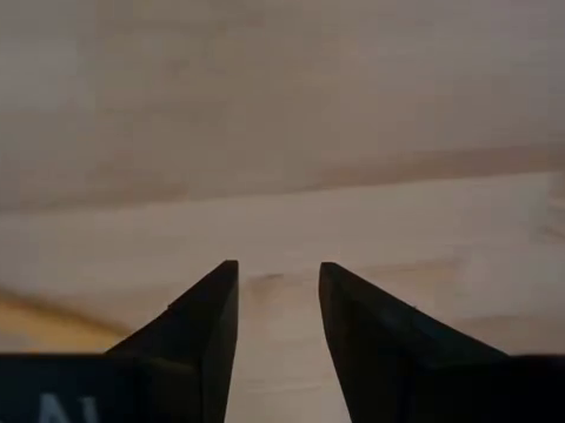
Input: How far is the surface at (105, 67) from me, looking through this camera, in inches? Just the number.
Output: 5.3
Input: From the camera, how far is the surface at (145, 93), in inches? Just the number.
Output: 5.5
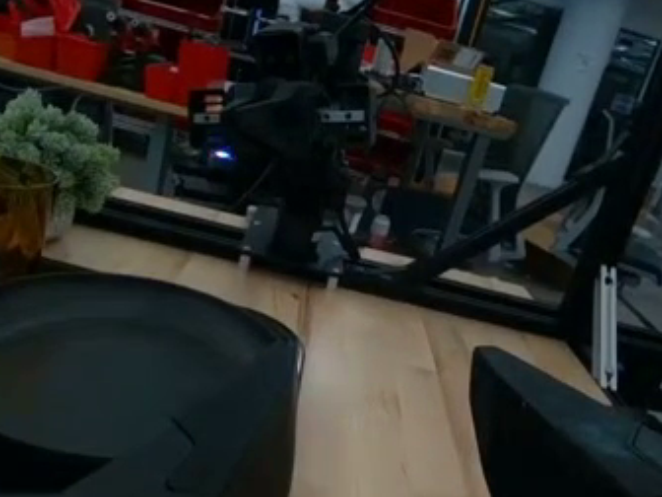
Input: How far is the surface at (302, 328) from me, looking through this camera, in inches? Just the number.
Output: 24.9
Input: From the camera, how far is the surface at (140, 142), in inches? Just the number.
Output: 129.1
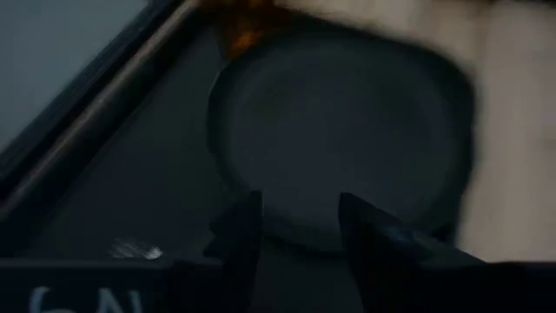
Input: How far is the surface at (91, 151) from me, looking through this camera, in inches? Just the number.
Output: 10.3
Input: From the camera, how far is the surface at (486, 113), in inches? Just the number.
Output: 11.5
